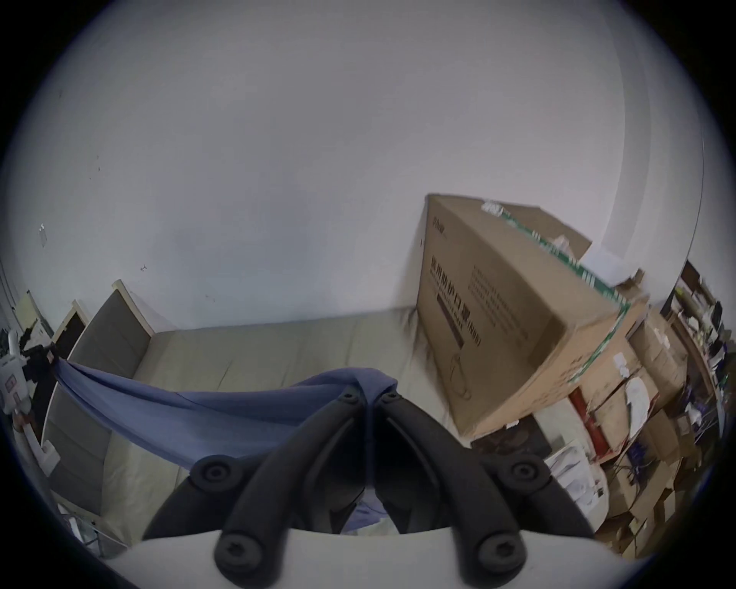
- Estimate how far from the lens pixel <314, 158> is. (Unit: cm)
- approximately 55.2 centimetres
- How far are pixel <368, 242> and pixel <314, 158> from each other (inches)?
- approximately 13.5 inches
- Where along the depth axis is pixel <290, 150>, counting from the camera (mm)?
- approximately 525 millimetres
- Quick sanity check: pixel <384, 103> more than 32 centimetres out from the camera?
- yes
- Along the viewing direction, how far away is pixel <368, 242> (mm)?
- approximately 757 millimetres
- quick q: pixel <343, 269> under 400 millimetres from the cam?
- no
